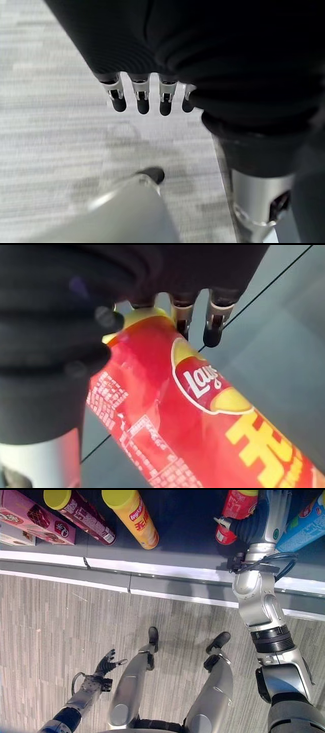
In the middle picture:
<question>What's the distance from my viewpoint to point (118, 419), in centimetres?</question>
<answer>About 9.4 centimetres.</answer>
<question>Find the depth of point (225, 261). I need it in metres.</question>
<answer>About 0.076 metres.</answer>
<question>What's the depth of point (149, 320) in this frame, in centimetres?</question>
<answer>About 10.4 centimetres.</answer>
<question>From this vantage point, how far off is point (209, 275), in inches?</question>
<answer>About 3.2 inches.</answer>
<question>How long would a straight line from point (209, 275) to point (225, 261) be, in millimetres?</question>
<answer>About 8 millimetres.</answer>
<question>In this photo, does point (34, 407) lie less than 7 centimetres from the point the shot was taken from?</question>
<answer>Yes.</answer>
